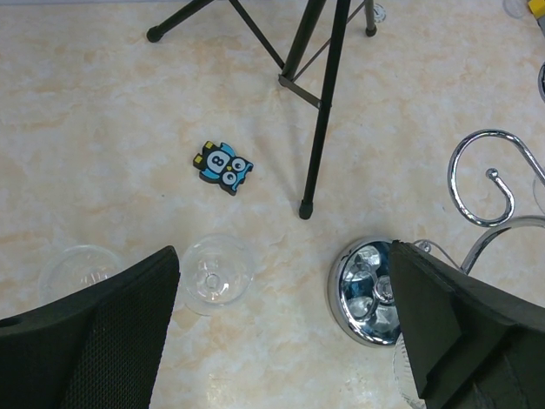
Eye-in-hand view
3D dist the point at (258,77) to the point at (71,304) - 523 mm
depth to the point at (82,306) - 87 mm
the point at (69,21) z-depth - 531 mm
